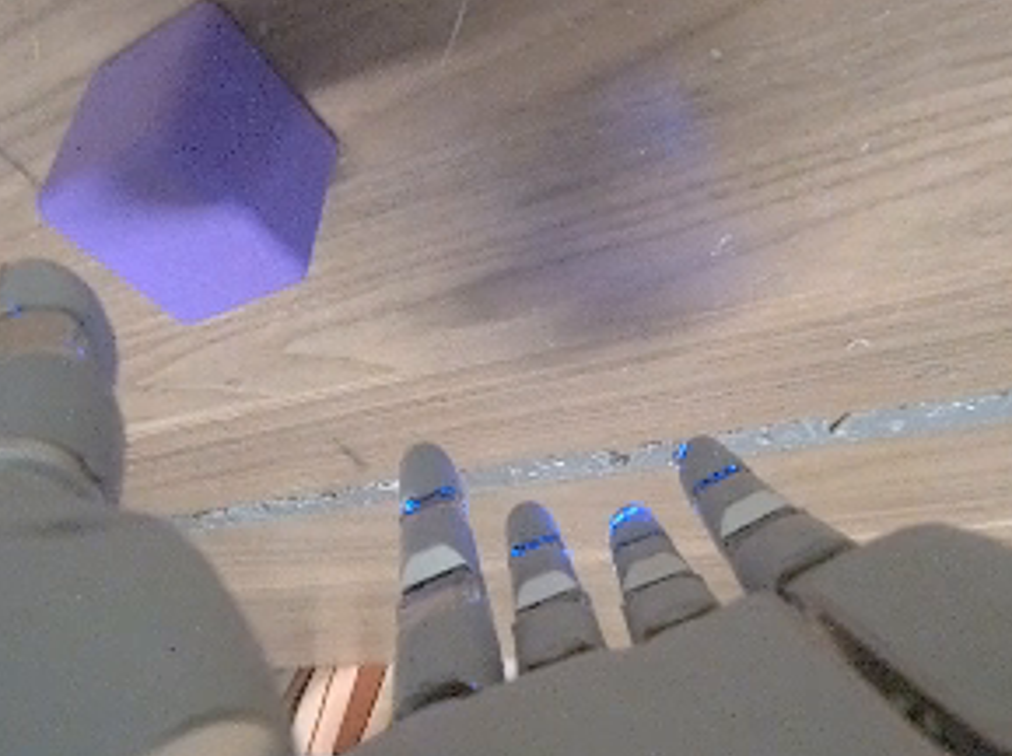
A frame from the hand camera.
Question: Camera distance of the purple block (inches)? Tell me briefly.
Answer: It's 6.1 in away.

Question: I'm about to grab the purple block. How wide is it (inches)? Tell me briefly.
Answer: roughly 2.3 in

